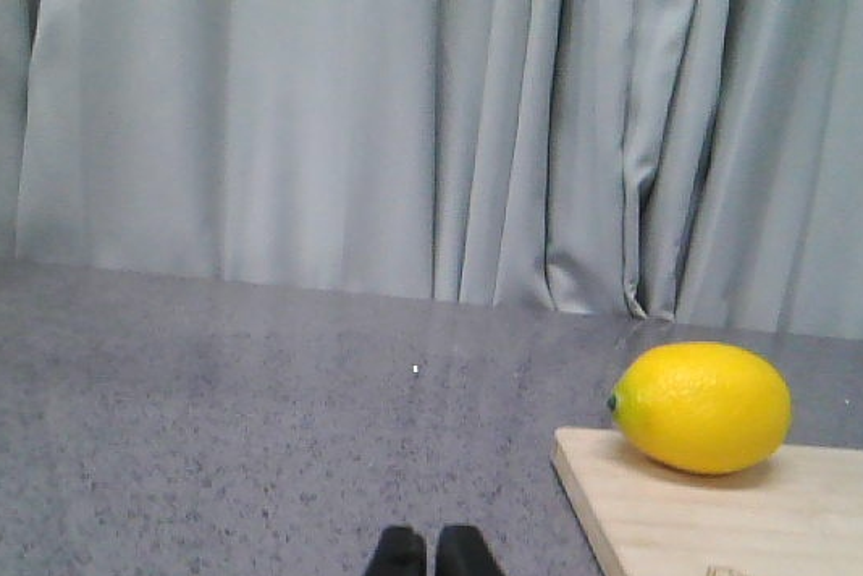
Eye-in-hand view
Relative to the camera, the lemon sits at a depth of 36 cm.
A gripper closing on the lemon needs an opening of about 8 cm.
